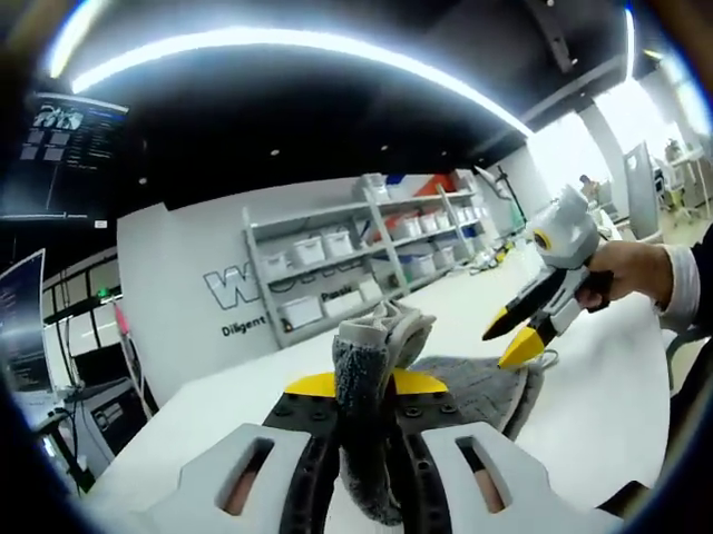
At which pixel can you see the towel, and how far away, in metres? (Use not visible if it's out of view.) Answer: (373, 334), 0.08 meters
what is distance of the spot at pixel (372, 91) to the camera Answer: about 2.17 meters
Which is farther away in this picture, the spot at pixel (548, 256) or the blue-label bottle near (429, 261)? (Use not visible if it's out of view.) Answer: not visible
